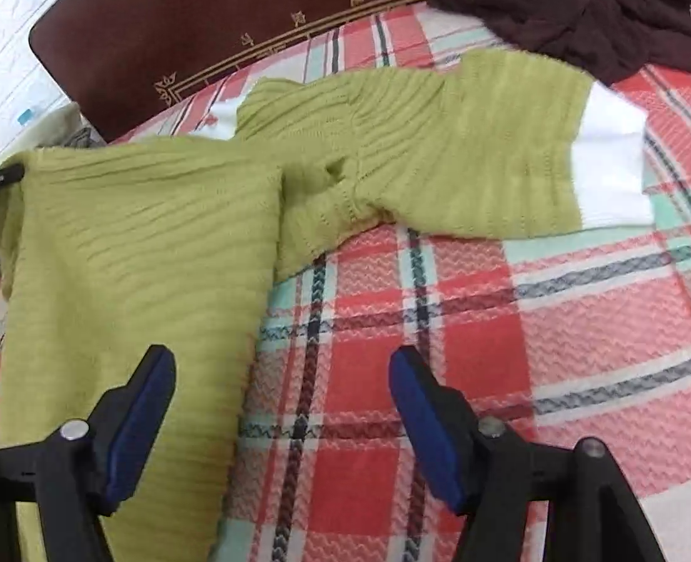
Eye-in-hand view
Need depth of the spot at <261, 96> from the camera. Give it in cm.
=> 26.9cm
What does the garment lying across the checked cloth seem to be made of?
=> Ribbed knit fabric
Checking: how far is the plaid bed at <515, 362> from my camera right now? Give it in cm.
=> 13.0cm
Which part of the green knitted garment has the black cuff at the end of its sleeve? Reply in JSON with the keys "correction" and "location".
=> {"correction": "The cuff is white, not black", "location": "the end of the sleeve stretched out to the right"}
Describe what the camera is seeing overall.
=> A green ribbed garment is spread over a checked cloth, with one sleeve stretched out to the right. A dark brown panel with gold decoration stands behind it, and some dark fabric lies in the upper right corner. The black and blue fingers of a gripper reach in from the bottom.
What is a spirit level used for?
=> It is used to check whether a surface is perfectly horizontal or vertical.
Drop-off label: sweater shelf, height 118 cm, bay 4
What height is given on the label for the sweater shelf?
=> 118 cm
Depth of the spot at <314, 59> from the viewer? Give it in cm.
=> 34.8cm
